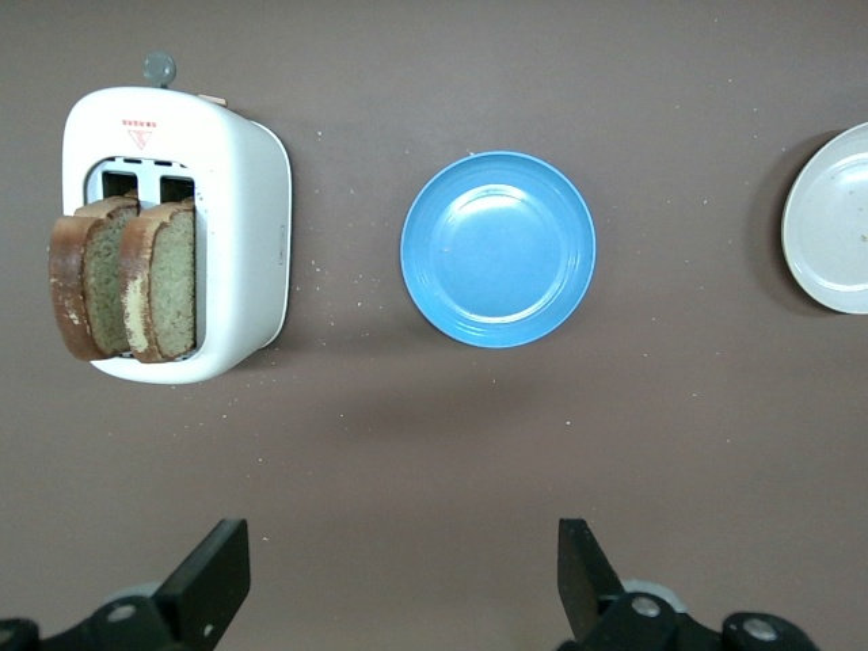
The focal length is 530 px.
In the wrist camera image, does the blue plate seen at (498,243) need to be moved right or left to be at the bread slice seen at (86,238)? left
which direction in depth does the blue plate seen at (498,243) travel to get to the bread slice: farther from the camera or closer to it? closer
